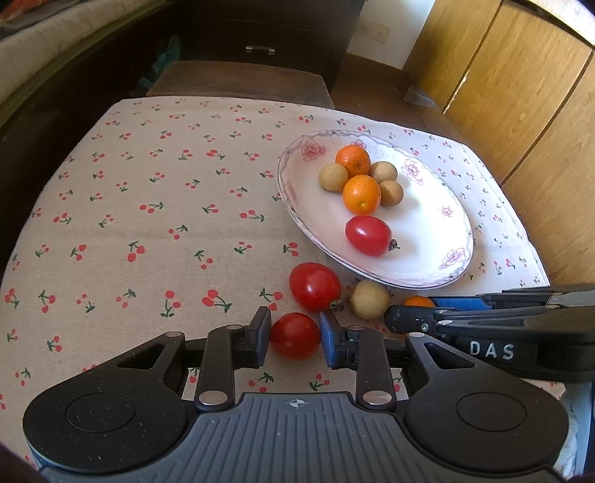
The range from the camera to the cherry-print tablecloth at (149, 222) is 18.9 cm.
The depth of the dark drawer cabinet at (260, 34) is 68.4 cm.
From the viewpoint of this photo, the spot at pixel (535, 210) is 57.1 cm away.
The distance between the lens and the spot at pixel (178, 52) is 64.0 cm.
When the spot at pixel (164, 213) and the spot at pixel (426, 374) are compared by camera distance, the farther is the spot at pixel (164, 213).
The spot at pixel (137, 107) is at a depth of 28.4 cm.
